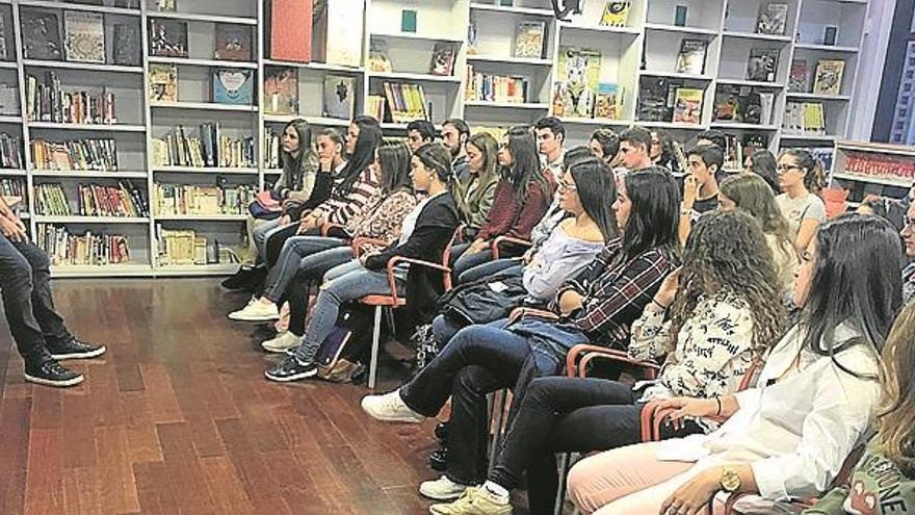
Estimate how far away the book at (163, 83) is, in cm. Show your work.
Opposite edges: (163, 64), (163, 102)
Actual size ~ 26.9 cm
Size in pixels = 102 - 64 = 38 px
Focal length ~ 830 px
Depth = focal length * actual size / size in pixels = 830 * 26.9 / 38 = 587.6 cm
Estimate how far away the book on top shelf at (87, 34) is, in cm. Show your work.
Opposite edges: (84, 11), (84, 62)
Actual size ~ 34.1 cm
Size in pixels = 62 - 11 = 51 px
Depth = focal length * actual size / size in pixels = 830 * 34.1 / 51 = 555.0 cm
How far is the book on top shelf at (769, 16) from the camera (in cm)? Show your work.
Opposite edges: (756, 18), (787, 18)
Actual size ~ 26.6 cm
Size in pixels = 787 - 756 = 31 px
Depth = focal length * actual size / size in pixels = 830 * 26.6 / 31 = 712.2 cm
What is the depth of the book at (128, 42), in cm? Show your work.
Opposite edges: (126, 23), (126, 65)
Actual size ~ 29.0 cm
Size in pixels = 65 - 23 = 42 px
Depth = focal length * actual size / size in pixels = 830 * 29.0 / 42 = 573.1 cm
